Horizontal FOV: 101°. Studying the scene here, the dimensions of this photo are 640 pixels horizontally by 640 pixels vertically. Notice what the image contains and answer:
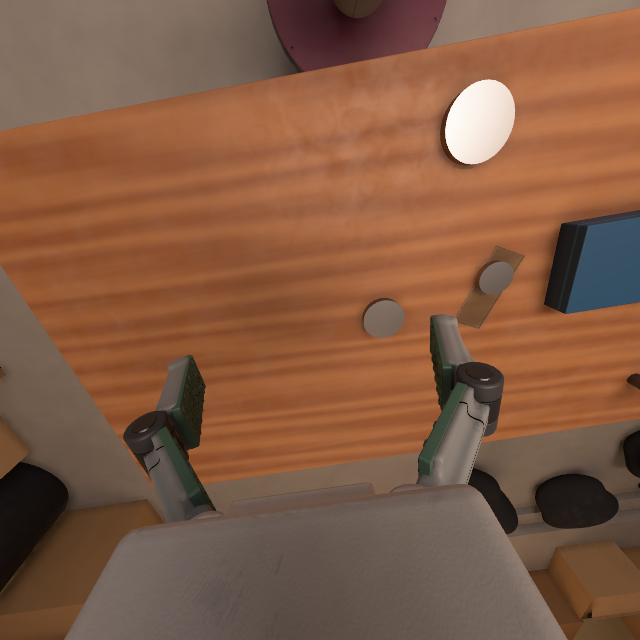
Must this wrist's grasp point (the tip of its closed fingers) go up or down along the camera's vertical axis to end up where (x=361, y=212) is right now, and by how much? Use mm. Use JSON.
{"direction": "up", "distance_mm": 181}

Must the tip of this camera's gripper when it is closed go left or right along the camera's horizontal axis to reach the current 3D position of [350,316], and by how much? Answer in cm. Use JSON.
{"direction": "right", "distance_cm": 5.9}

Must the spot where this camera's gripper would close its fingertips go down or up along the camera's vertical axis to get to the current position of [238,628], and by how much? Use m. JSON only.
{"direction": "down", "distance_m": 0.027}

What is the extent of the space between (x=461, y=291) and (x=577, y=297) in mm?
170

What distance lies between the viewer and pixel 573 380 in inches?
21.57

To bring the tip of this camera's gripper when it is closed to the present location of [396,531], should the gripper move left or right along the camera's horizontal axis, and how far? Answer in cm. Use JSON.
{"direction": "right", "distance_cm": 1.8}

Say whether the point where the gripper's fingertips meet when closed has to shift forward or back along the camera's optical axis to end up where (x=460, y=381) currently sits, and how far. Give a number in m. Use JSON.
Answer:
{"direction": "back", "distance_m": 0.058}

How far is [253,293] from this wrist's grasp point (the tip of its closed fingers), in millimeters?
307

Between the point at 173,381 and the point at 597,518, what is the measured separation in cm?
288.4

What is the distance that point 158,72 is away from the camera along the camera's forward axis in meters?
0.90

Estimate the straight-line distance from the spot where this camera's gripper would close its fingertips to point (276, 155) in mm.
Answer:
321

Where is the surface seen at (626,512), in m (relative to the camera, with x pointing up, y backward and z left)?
(-1.524, -2.068, -2.427)

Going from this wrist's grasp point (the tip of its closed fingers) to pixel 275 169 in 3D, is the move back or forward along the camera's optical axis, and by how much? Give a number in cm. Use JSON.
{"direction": "forward", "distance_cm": 20.7}

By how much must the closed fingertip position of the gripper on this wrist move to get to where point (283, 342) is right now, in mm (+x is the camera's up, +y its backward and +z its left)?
(-22, -322, 63)

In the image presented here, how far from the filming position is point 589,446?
1.82 meters

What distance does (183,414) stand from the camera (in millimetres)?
113

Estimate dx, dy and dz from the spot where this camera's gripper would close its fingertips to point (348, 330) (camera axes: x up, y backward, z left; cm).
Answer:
(0.0, -31.8, -5.6)

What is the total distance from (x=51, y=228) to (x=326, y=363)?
0.48m

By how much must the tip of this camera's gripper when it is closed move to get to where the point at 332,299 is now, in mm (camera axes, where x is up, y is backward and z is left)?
(55, -291, -26)

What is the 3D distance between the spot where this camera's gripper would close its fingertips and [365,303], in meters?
0.31
